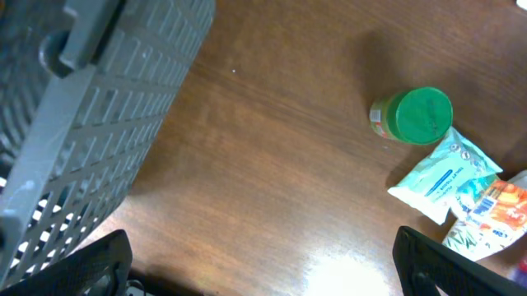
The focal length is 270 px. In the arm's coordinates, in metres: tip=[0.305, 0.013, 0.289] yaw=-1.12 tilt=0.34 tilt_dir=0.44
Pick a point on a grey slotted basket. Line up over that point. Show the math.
Grey slotted basket: at (72, 196)
Spot straight below the gripper: (263, 149)
Error right in the image ≈ -0.143 m
Error up in the image ≈ -0.015 m
Image right, in the arm's axes = (cos(yaw), sin(yaw)) = (cos(-1.12), sin(-1.12)) = (0.436, -0.900)
Image up, in the arm's axes = (-sin(yaw), cos(yaw)) = (0.900, 0.436)
Move = error right · image right + error up · image up = -0.143 · (0.436, -0.900) + (-0.015) · (0.900, 0.436) = (-0.076, 0.122) m
Target = tip + move = (0.305, 0.013) + (-0.076, 0.122) = (0.229, 0.135) m
Length of the move = √((-0.076)² + 0.122²) = 0.144 m
Lined up before the move (within 0.02 m)? 0.144 ≥ 0.02, so no
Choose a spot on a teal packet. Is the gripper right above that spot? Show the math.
Teal packet: at (458, 164)
Spot straight below the gripper: (263, 149)
Error right in the image ≈ 0.256 m
Error up in the image ≈ -0.011 m
Image right, in the arm's axes = (cos(yaw), sin(yaw)) = (cos(-1.12), sin(-1.12)) = (0.436, -0.900)
Image up, in the arm's axes = (-sin(yaw), cos(yaw)) = (0.900, 0.436)
Move = error right · image right + error up · image up = 0.256 · (0.436, -0.900) + (-0.011) · (0.900, 0.436) = (0.102, -0.235) m
Target = tip + move = (0.305, 0.013) + (0.102, -0.235) = (0.407, -0.222) m
Length of the move = √(0.102² + (-0.235)²) = 0.256 m
Lined up (within 0.02 m)? 0.256 ≥ 0.02, so no
